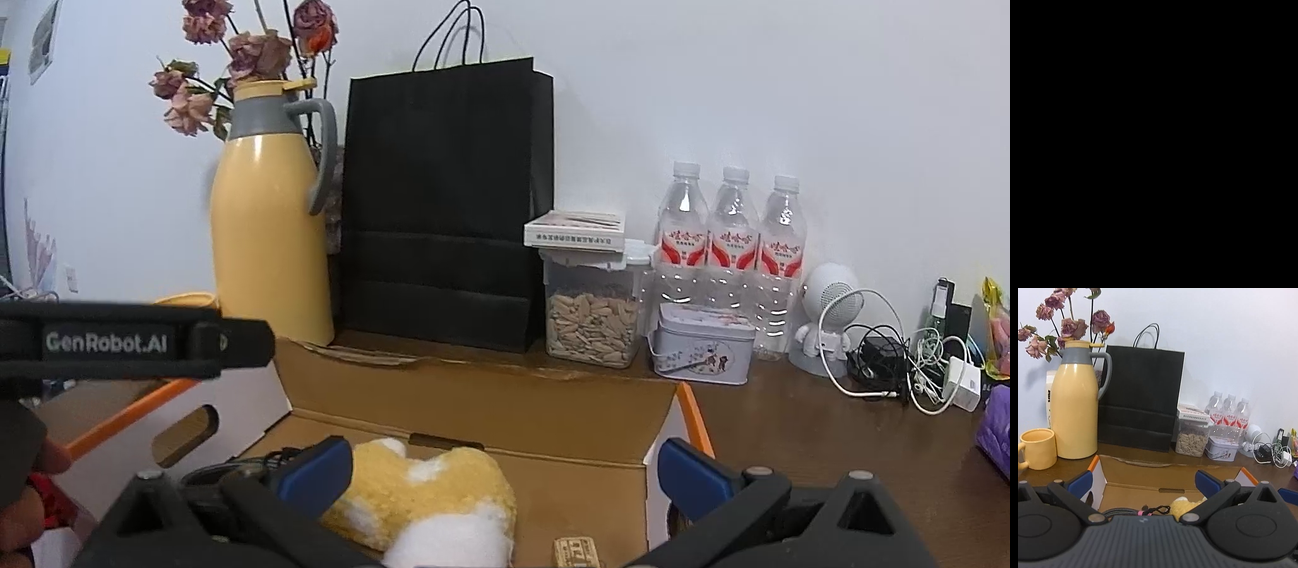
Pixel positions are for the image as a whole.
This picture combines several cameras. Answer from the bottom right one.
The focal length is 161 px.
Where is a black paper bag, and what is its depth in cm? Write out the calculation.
Location: (1141, 400)
Edge pixels: (1133, 448), (1145, 348)
Span in the image = sqrt((1145 - 1133)**2 + (448 - 348)**2) = 101 px
True span ~ 32.4 cm
Depth = focal length * true span / span in the image = 161 * 32.4 / 101 = 51.6 cm
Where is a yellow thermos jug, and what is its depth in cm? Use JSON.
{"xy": [1074, 409], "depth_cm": 36.7}
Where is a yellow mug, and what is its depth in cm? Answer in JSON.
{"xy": [1038, 448], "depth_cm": 31.1}
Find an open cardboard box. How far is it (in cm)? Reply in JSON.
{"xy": [1167, 471], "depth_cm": 31.8}
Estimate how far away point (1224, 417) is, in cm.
55.2
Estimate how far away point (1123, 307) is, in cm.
48.8
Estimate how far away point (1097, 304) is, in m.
0.49
